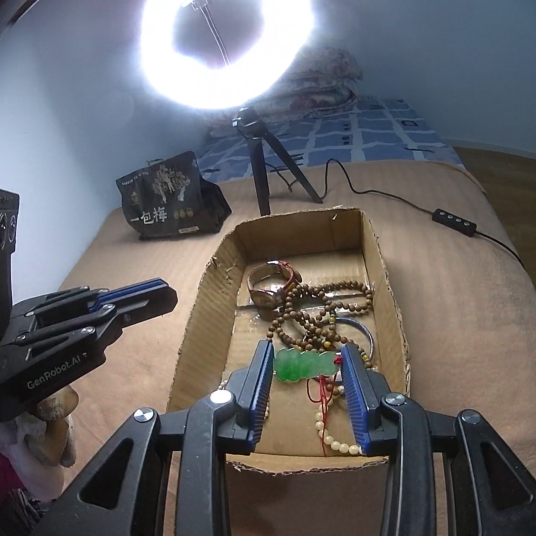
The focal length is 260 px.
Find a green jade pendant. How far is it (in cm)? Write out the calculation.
Pixel: (302, 364)
Edge pixels: (305, 350), (305, 379)
Span in pixels = 379 - 350 = 29 px
Real span ≈ 1.4 cm
Depth = focal length * real span / span in pixels = 260 * 1.4 / 29 = 12.6 cm
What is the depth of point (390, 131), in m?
0.72
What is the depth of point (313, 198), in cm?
44.6
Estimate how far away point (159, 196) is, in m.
0.42
